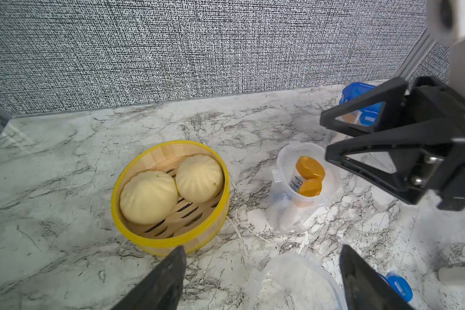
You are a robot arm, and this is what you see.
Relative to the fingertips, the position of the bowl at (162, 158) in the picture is higher.
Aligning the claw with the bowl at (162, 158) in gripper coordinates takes 16.2 cm to the left and 6.0 cm down.
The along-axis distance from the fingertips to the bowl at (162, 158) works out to 20.3 cm.
